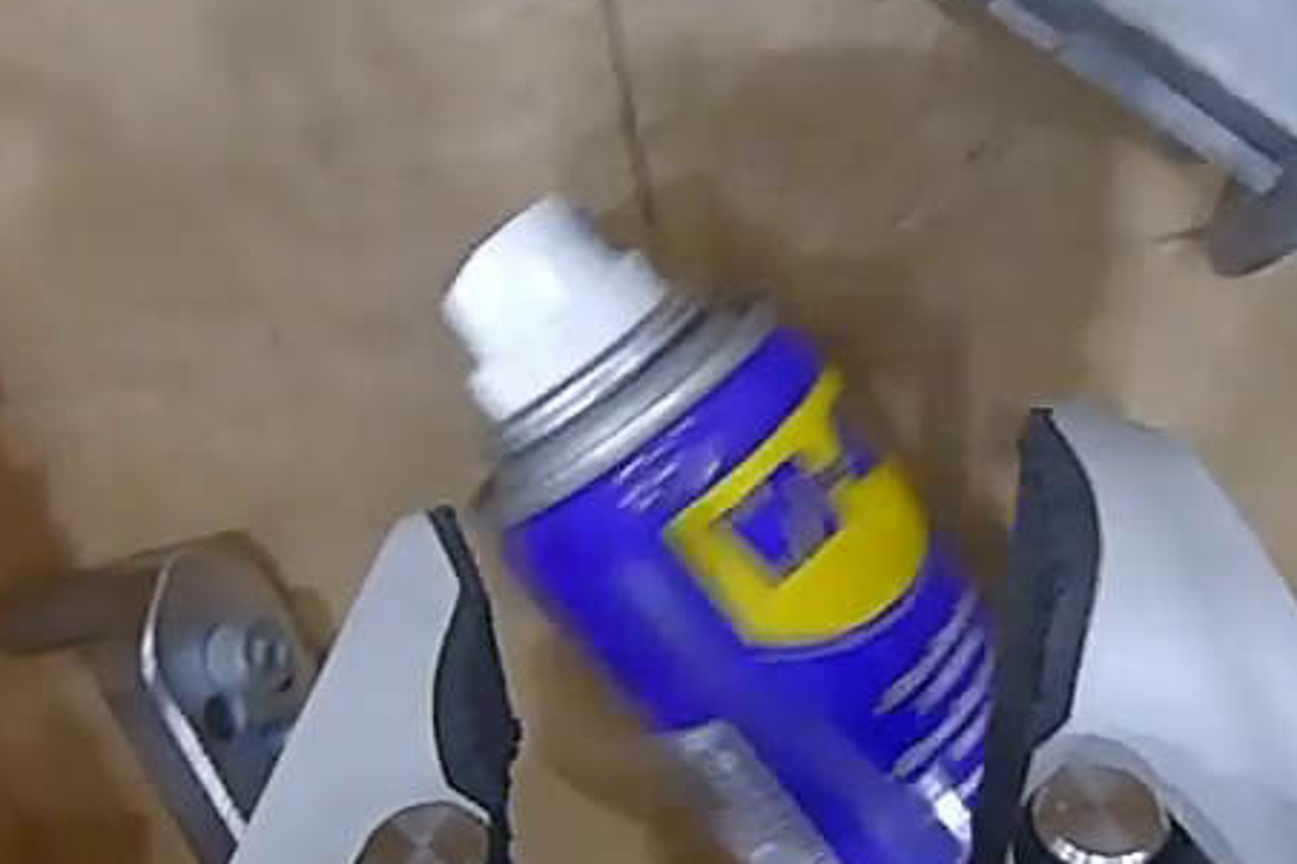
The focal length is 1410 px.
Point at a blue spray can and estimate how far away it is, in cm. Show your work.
Location: (698, 503)
Edges: (641, 713), (918, 499)
Size in pixels = √((918 - 641)² + (713 - 499)²) = 350 px
Real size ≈ 3.8 cm
Distance = focal length · real size / size in pixels = 1410 · 3.8 / 350 = 15.3 cm
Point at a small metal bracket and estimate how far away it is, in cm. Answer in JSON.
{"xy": [202, 653], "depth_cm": 17.6}
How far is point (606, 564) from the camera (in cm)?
14.5
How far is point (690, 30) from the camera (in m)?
0.169
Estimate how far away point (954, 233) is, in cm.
18.0
